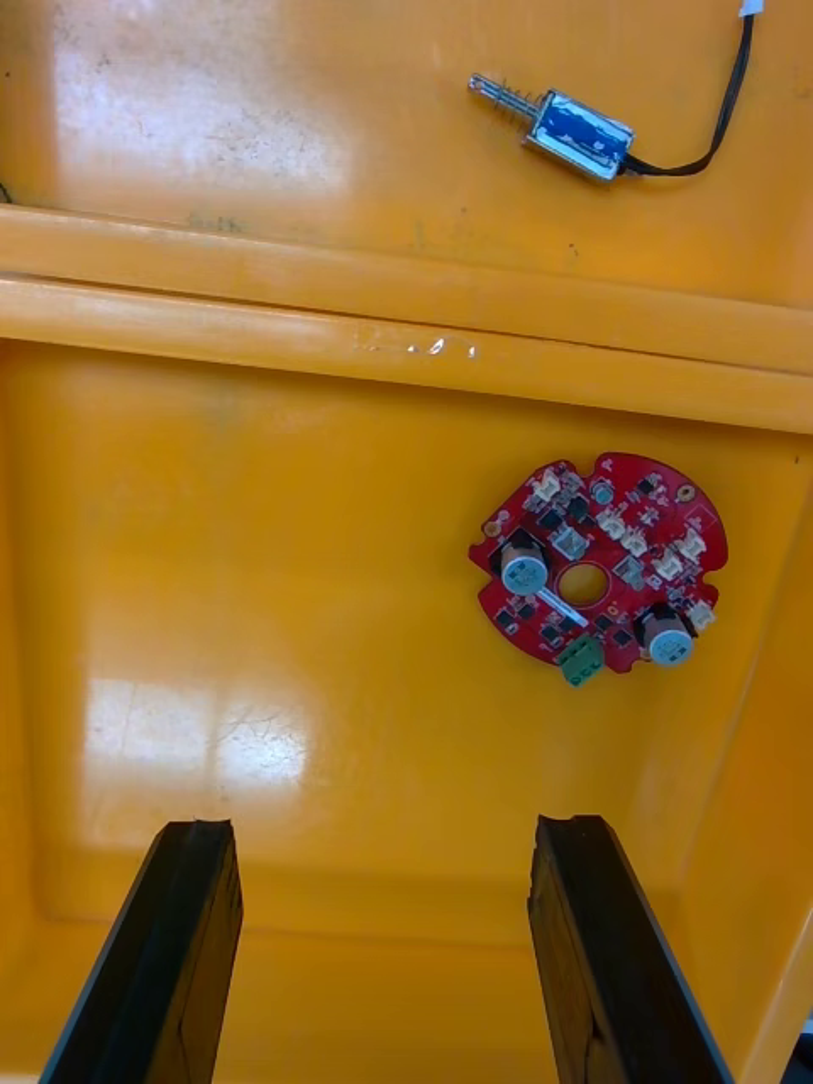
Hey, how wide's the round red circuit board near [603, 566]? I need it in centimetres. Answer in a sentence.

The real width of the round red circuit board near [603, 566] is roughly 9.1 centimetres.

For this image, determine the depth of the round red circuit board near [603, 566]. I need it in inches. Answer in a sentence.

The camera is separated from the round red circuit board near [603, 566] by 9.7 inches.

